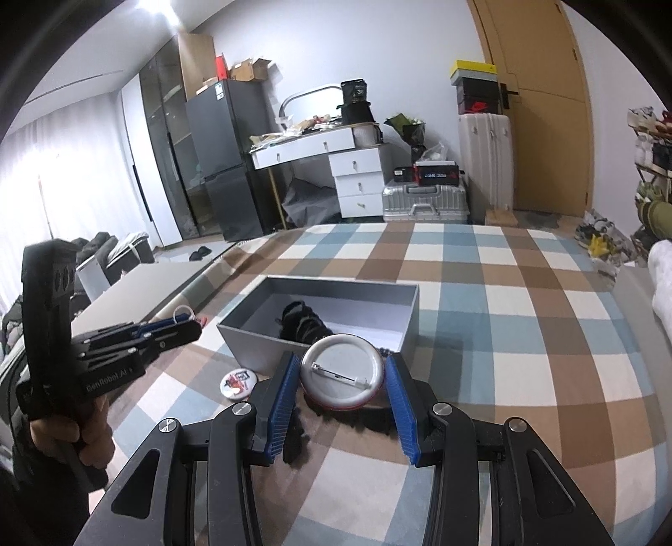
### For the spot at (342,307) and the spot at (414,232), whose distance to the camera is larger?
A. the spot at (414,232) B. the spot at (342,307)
A.

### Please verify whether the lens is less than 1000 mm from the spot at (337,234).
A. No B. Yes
B.

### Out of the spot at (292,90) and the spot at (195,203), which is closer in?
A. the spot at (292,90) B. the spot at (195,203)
A.

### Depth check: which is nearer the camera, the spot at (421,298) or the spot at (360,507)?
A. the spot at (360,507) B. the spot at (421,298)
A.

